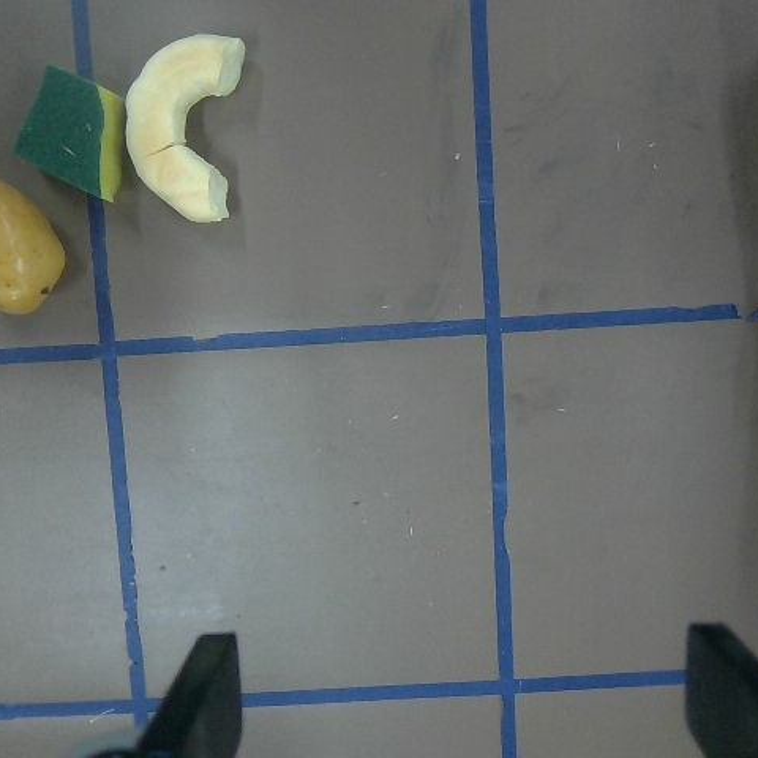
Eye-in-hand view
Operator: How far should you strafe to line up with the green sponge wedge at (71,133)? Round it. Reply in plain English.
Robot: Just about 21 centimeters to the left.
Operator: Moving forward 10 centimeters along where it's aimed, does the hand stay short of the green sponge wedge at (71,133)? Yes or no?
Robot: yes
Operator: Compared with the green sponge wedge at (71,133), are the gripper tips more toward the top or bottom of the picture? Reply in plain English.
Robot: The gripper tips are nearer the bottom of the picture than the green sponge wedge at (71,133).
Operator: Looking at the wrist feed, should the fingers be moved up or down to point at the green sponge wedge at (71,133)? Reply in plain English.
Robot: Nudge it up.
